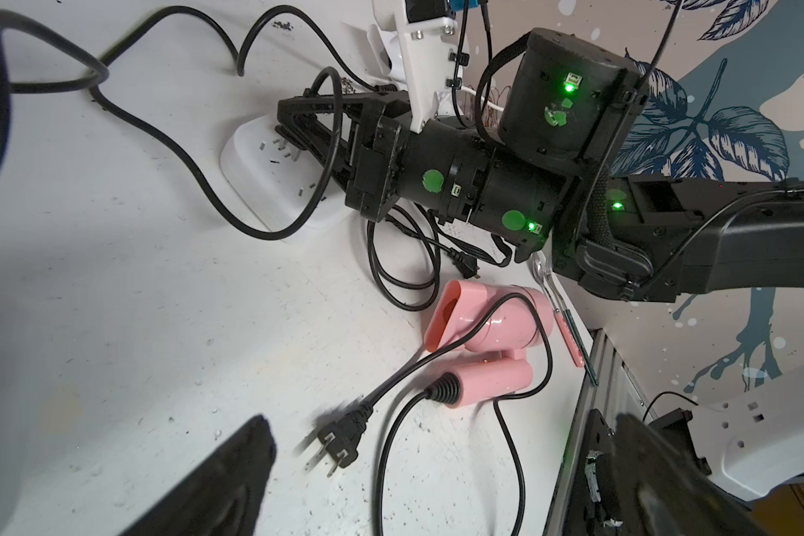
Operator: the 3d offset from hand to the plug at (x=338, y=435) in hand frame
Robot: That's 7 cm to the left, 13 cm down and 9 cm forward.
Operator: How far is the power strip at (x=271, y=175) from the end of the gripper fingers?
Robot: 23 cm in a straight line.
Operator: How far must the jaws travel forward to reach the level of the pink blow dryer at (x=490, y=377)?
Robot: It's 18 cm.
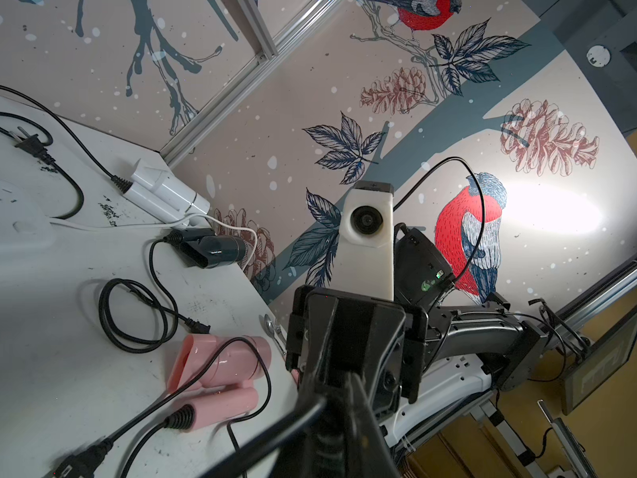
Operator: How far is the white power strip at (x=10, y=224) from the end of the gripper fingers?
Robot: 39 cm in a straight line.
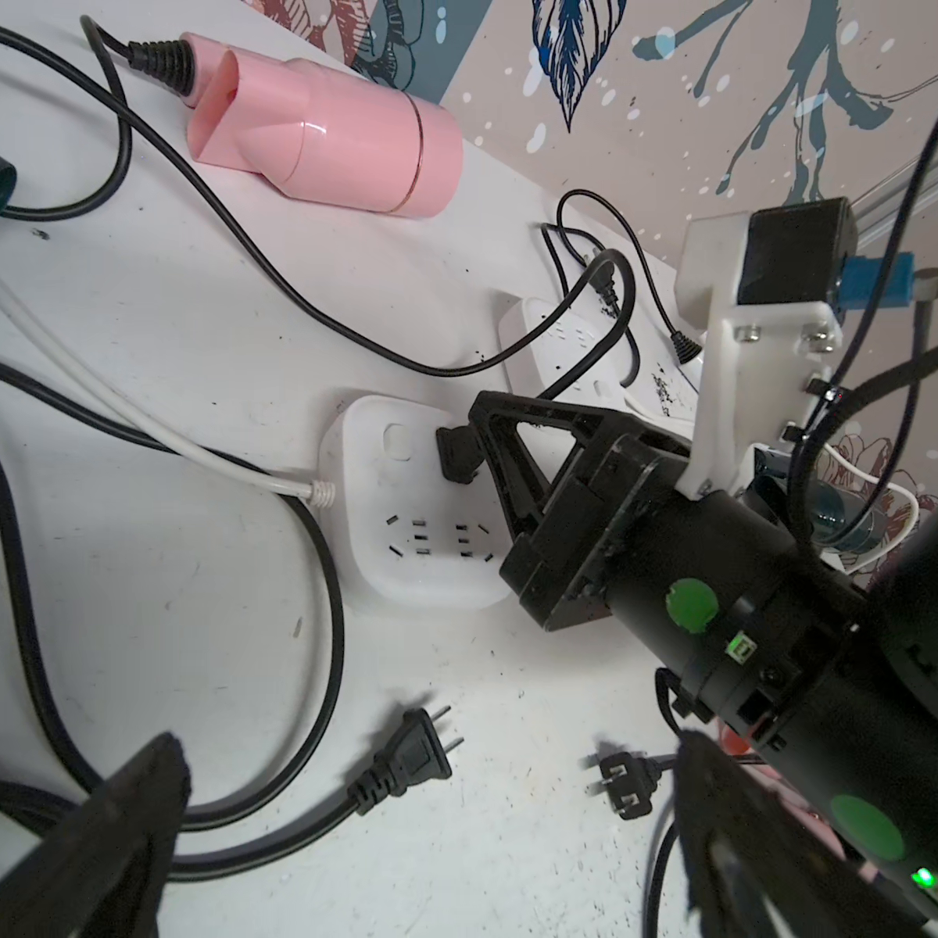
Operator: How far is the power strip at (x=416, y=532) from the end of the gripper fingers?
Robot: 15 cm in a straight line.
